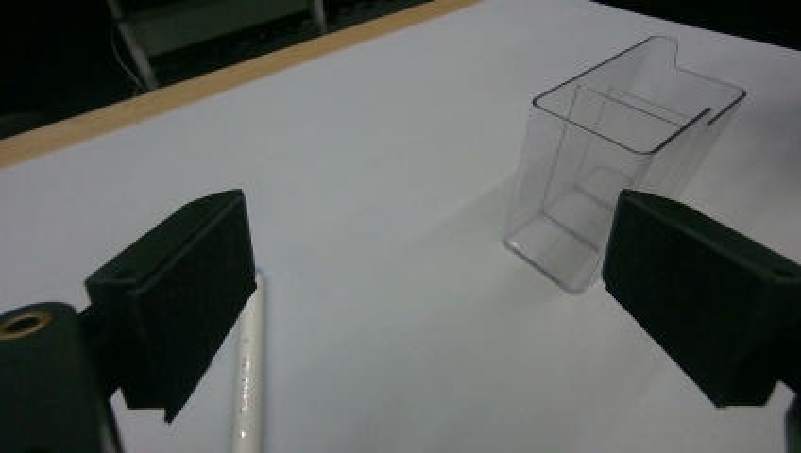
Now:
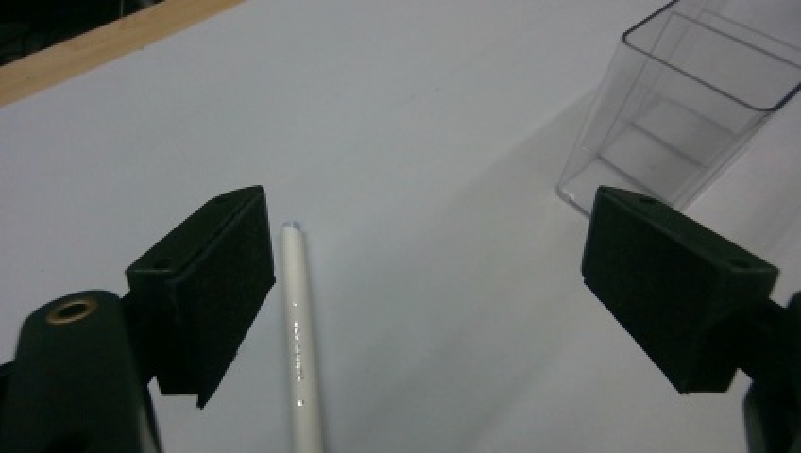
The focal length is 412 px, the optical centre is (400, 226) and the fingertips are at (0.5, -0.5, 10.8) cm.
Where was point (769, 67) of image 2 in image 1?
[664, 128]
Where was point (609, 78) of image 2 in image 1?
[530, 137]
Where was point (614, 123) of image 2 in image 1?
[550, 181]
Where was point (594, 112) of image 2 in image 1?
[527, 169]
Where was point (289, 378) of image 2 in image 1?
[235, 412]
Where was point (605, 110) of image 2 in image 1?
[535, 168]
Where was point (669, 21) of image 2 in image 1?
[578, 92]
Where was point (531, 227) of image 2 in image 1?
[480, 274]
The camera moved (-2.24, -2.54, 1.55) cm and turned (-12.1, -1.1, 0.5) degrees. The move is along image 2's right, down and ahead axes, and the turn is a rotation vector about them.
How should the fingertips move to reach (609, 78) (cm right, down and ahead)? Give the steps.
Match in image 1: (530, 137)
Lens distortion: small
With the camera's turn undone = (530, 137) rotated by (12.1, 1.1, -0.5) degrees = (547, 38)
Parallax in x = 547 - 609 = -62 px
Pixels from centre = 547 - 400 = 147 px
Depth = (focal length · move right - pixels from centre · move ahead) / parallax = (412 · (-2.24) - 147 · 1.55) / (-62) = (-922.88 - 227.85) / (-62) = -1150.73 / (-62) = 18.6 cm
Right of the camera ≈ 9.6 cm
Down from the camera ≈ -6.8 cm
From the fingertips = (right, down, depth) - fingertips = (9.6, -6.8, 18.6) - (0.5, -0.5, 10.8) = (9.1, -6.3, 7.8) cm
Between the fingers? no
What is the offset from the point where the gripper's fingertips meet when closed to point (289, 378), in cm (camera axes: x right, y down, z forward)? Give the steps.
Match in image 1: (235, 412)
Lens distortion: small
With the camera's turn undone = (235, 412) rotated by (12.1, 1.1, -0.5) degrees = (256, 315)
Parallax in y = 315 - 378 = -63 px
Pixels from centre = 315 - 226 = 89 px
Depth = (focal length · move down - pixels from centre · move ahead) / parallax = (412 · (-2.54) - 89 · 1.55) / (-63) = (-1046.48 - 137.95) / (-63) = -1184.43 / (-63) = 18.8 cm
Right of the camera = (x - centre x) · depth / focal length = (289 - 400) · 18.8 / 412 = -5.1 cm
Down from the camera = (y - centre y) · depth / focal length = (378 - 226) · 18.8 / 412 = 6.9 cm
From the fingertips = (right, down, depth) - fingertips = (-5.1, 6.9, 18.8) - (0.5, -0.5, 10.8) = (-5.6, 7.4, 8.0) cm
Between the fingers? no
